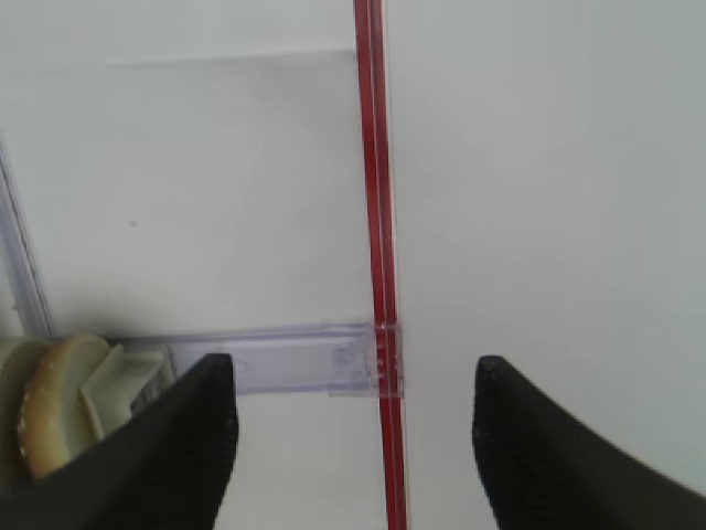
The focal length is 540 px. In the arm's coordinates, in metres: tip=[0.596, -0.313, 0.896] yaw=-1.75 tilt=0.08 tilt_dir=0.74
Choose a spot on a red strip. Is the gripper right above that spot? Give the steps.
Red strip: at (381, 277)
Where the gripper would land: (371, 230)
Gap right in the picture ~ 0.004 m
Gap up in the picture ~ -0.023 m
Picture right, in the arm's axes = (cos(yaw), sin(yaw)) = (cos(-1.75), sin(-1.75)) = (-0.178, -0.984)
Picture up, in the arm's axes = (-sin(yaw), cos(yaw)) = (0.984, -0.178)
Move = gap right * picture right + gap up * picture up = 0.004 * (-0.178, -0.984) + (-0.023) * (0.984, -0.178) = (-0.023, 0.000) m
New position = tip + move = (0.596, -0.313) + (-0.023, 0.000) = (0.573, -0.313) m
Length of the move = sqrt((-0.023)**2 + 0.000**2) = 0.023 m
Lined up (within 0.02 m)? 0.023 >= 0.02, so no
